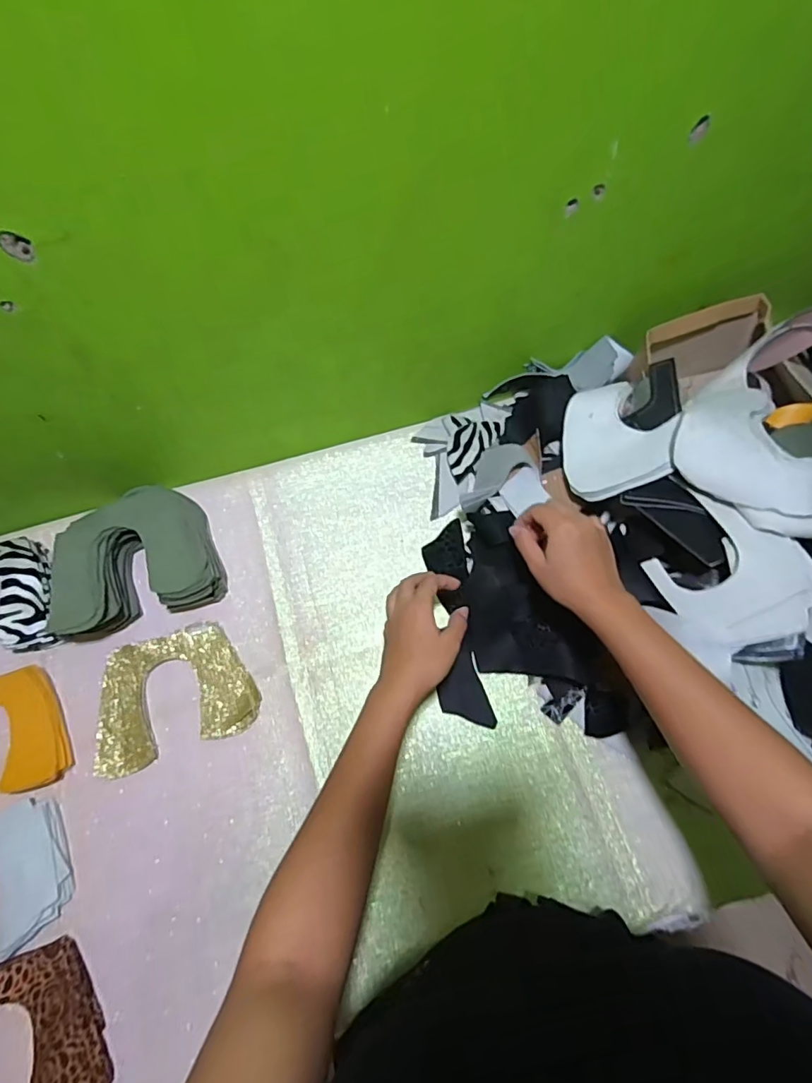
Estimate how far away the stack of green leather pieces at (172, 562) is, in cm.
60.8
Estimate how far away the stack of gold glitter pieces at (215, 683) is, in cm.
57.6
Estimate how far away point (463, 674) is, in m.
0.59
